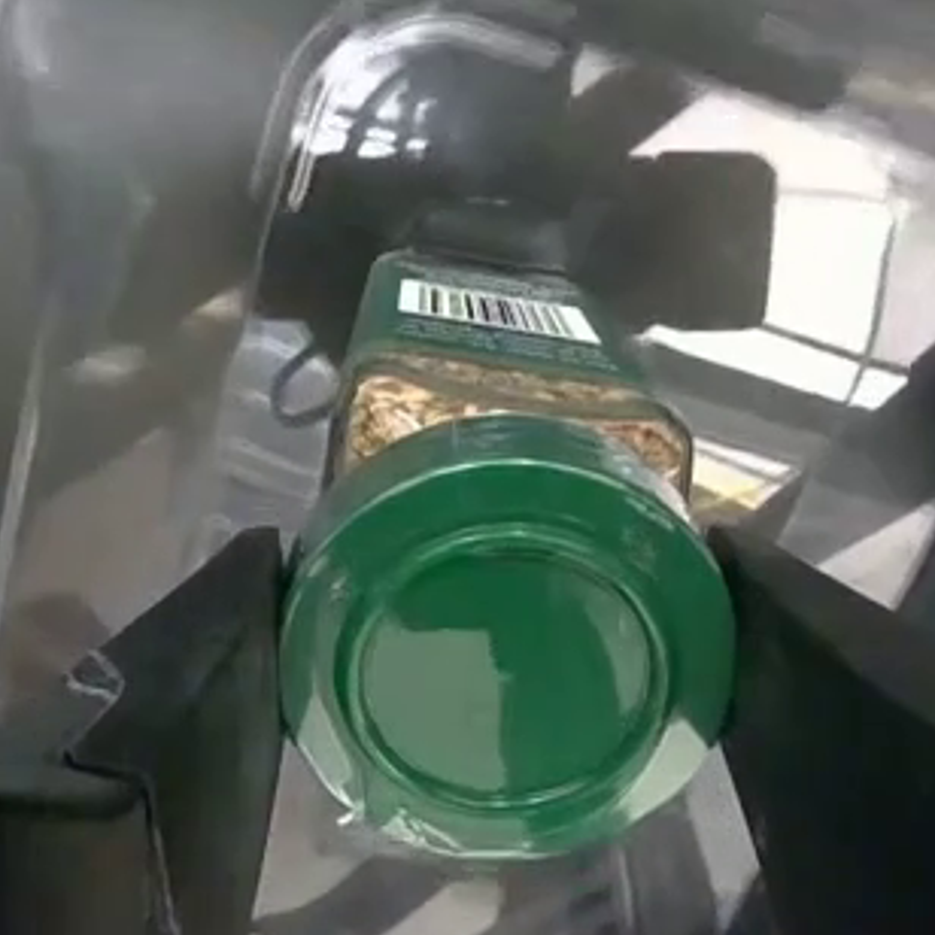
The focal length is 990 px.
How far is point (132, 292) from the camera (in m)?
0.214
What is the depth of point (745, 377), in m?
0.207
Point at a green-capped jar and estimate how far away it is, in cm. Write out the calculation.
Position in the image: (499, 617)
Edges: (302, 534), (729, 595)
Apparent size = sqrt((729 - 302)^2 + (595 - 534)^2) = 431 px
True size: about 4.0 cm
Distance = focal length * true size / apparent size = 990 * 4.0 / 431 = 9.2 cm
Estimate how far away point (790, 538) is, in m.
0.217
